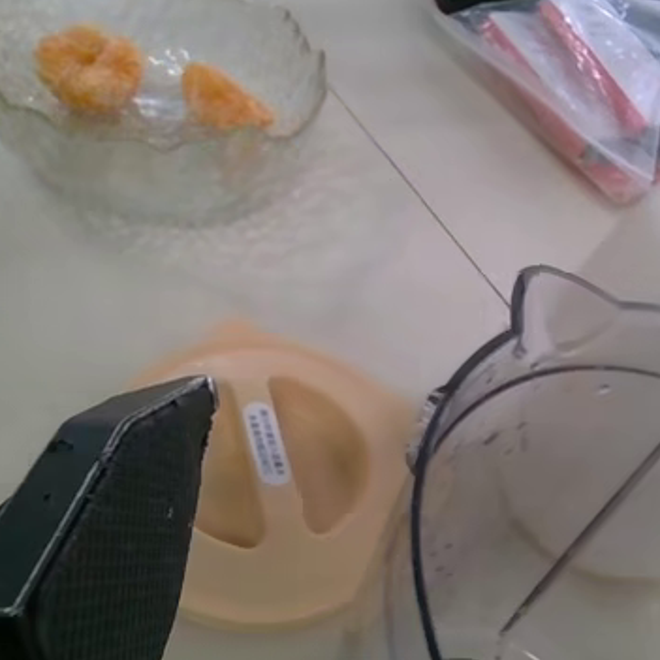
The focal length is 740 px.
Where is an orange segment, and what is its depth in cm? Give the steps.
Pixel: (87, 66)
Opposite edges: (36, 68), (141, 68)
Span in the image = 141 − 36 = 105 px
True span ≈ 5.1 cm
Distance from the camera = focal length × true span ÷ span in the image = 740 × 5.1 ÷ 105 = 35.9 cm
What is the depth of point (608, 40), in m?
0.547
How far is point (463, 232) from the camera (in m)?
0.443
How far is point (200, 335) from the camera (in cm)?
34.0
